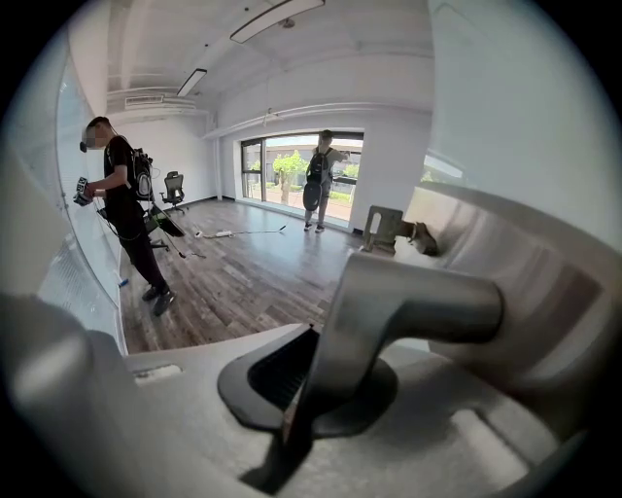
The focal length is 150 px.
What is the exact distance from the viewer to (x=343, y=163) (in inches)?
97.24

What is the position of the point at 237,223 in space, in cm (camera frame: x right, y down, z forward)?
(-147.2, -50.9, 263.5)

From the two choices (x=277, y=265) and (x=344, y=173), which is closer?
(x=277, y=265)

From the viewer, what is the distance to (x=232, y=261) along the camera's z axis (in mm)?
1642

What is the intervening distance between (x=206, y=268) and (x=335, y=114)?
3.00 meters

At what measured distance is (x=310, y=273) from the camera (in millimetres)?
1578

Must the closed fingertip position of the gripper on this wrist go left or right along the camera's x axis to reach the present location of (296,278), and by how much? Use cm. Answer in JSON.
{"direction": "left", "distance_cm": 16.8}

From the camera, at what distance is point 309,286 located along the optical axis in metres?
1.42

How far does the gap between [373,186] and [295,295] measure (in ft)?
6.53

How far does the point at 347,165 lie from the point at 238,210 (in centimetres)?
265.8

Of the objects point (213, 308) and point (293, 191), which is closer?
point (213, 308)

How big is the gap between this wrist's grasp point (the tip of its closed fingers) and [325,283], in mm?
1398

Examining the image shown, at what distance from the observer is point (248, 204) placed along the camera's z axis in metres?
3.82

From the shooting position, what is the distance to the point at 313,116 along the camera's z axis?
7.000 ft

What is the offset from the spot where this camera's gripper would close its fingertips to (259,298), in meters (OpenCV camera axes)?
(-0.481, 0.379, 1.123)

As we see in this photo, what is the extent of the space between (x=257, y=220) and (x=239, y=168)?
231.5 cm

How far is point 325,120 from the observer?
207.6 centimetres

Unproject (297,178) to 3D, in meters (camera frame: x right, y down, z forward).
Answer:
(-0.360, -1.601, 3.114)

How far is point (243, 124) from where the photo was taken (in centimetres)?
248.5

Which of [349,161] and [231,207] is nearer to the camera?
[349,161]

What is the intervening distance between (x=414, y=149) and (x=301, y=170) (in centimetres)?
219.8

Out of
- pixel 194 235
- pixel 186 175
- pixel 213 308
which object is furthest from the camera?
pixel 186 175

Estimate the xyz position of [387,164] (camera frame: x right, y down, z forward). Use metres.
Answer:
(1.098, -1.269, 1.895)

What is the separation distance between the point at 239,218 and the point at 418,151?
10.985 feet

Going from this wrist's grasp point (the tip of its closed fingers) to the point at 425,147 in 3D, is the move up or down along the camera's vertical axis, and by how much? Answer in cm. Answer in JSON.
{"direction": "up", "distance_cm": 145.9}

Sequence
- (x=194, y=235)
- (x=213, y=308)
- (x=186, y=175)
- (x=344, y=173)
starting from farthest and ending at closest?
(x=186, y=175) > (x=344, y=173) > (x=194, y=235) > (x=213, y=308)

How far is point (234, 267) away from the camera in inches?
60.56
